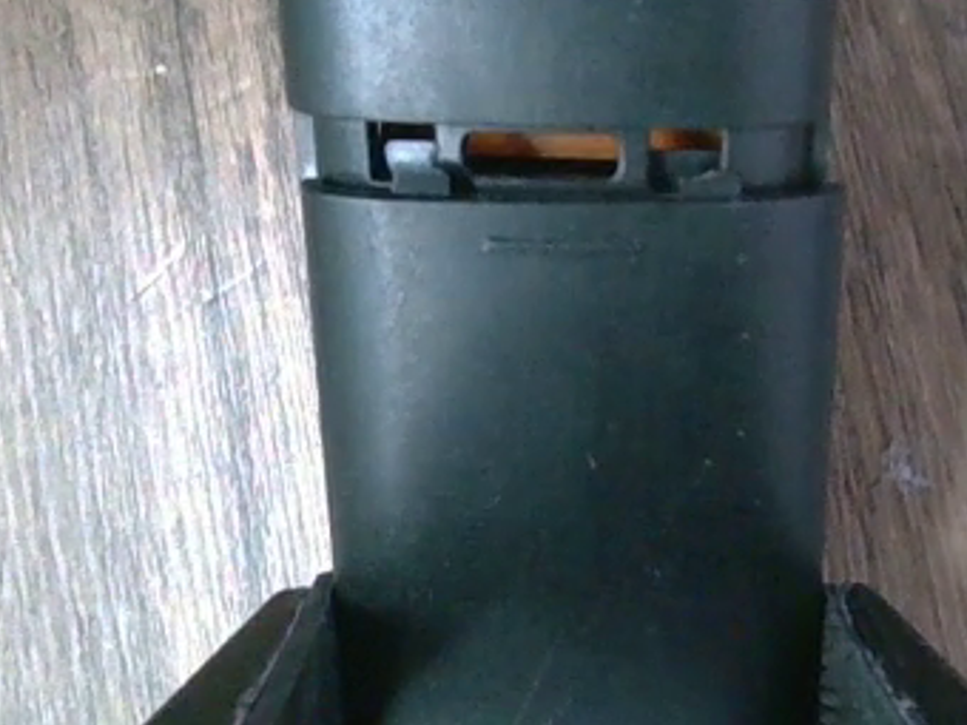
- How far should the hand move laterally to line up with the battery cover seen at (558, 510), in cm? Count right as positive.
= -0.5
